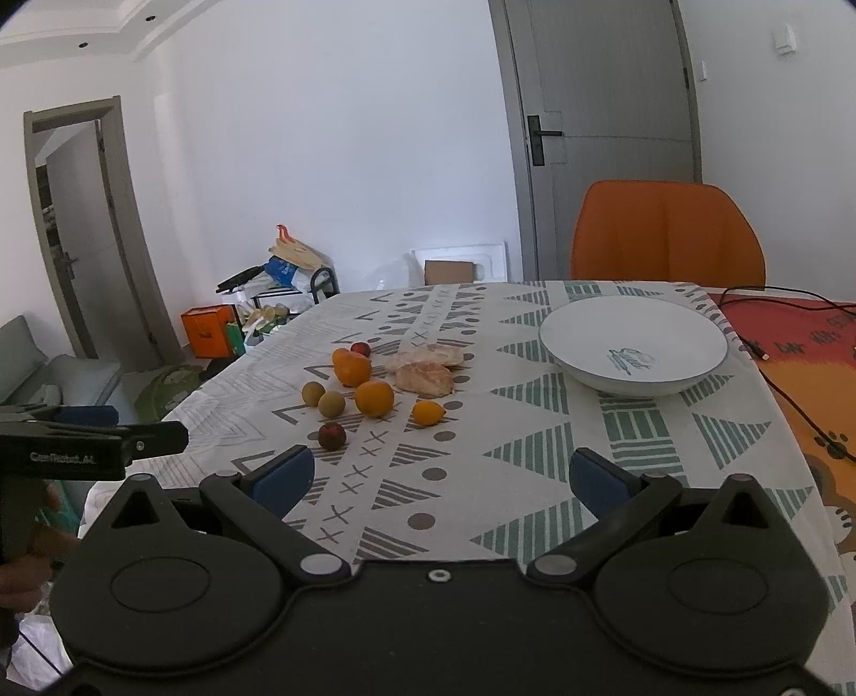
In a left-right mirrored copy of this photo, which side shows the white plate at <625, 346>, left or right?
=> left
Is more or less of the white plate at <625, 346> found on the photo's left half than on its right half?
=> less
